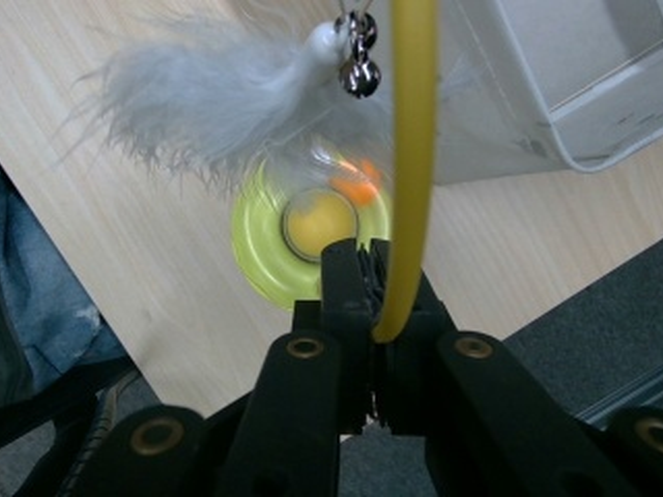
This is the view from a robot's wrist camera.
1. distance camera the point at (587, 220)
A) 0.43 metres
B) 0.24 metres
A)
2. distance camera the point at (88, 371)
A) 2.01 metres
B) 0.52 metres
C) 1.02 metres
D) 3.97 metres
B)
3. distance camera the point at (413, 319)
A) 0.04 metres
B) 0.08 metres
B)
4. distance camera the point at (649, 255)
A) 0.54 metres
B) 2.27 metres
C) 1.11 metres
C)
